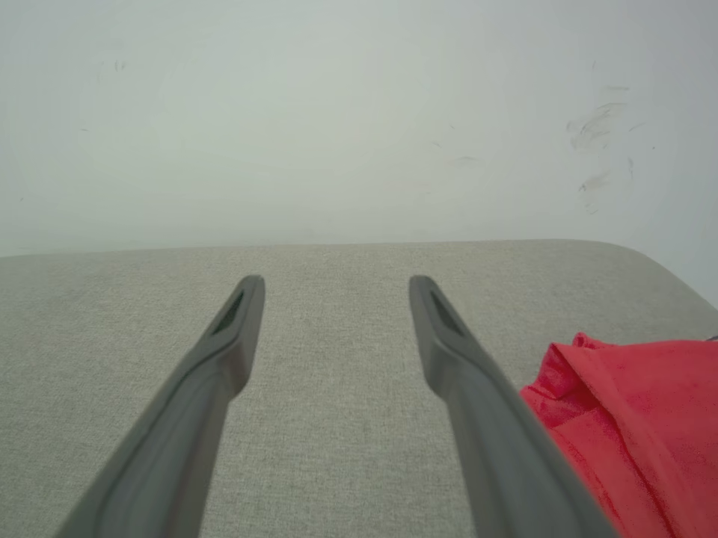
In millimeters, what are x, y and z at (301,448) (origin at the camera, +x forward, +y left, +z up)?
(242, 39, -120)

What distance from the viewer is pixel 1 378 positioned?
0.964 ft

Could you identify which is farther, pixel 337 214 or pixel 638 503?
pixel 337 214

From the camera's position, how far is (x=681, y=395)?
22.2 cm

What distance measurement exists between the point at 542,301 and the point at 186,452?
0.380m

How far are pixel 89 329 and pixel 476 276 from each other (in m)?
0.413

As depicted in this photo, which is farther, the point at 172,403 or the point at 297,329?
the point at 297,329

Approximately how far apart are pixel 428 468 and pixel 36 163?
0.829 m

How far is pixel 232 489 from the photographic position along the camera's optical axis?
0.221 m

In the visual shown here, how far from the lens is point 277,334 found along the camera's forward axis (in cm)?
33.5

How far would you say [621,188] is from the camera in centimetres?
61.7

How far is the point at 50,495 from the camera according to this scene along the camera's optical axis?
217mm

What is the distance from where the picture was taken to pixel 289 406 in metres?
0.269

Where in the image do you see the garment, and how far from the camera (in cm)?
[672,426], 20.6 cm

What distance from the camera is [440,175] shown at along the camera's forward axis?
619 mm

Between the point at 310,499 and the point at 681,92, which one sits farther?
the point at 681,92

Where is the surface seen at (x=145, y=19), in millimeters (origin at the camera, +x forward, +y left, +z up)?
(515, 323, 381)

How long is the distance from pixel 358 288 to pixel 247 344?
1.039 feet
